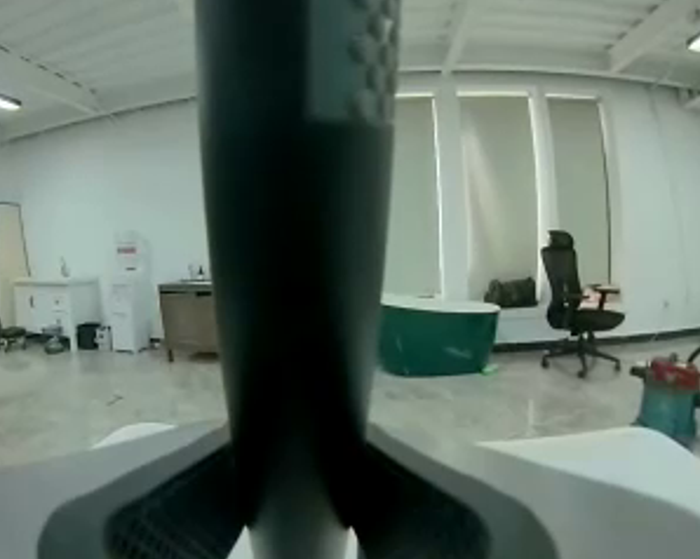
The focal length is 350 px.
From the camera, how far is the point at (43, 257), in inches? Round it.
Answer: About 150 inches.
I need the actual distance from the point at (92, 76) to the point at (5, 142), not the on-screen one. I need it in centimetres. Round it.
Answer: About 242 centimetres, straight-line.
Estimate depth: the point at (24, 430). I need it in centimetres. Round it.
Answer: It's 168 centimetres away.
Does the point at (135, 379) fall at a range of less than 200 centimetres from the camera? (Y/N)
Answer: N.
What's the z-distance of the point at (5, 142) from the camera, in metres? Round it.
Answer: Roughly 3.56 metres from the viewpoint.
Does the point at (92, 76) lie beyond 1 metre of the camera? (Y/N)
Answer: Y.
